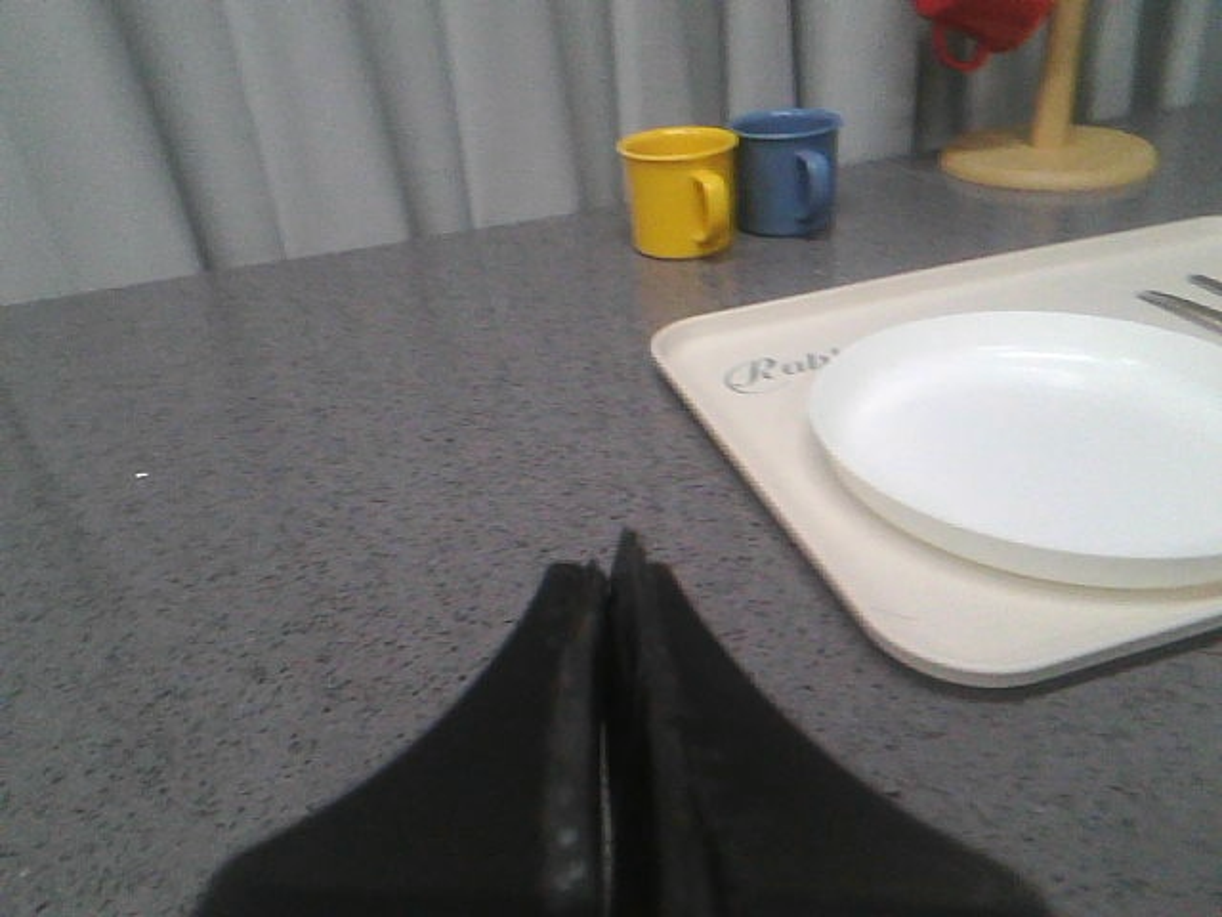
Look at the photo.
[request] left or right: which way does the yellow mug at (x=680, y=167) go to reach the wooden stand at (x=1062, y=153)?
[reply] right
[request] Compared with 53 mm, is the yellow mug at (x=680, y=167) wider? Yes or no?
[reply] Yes.
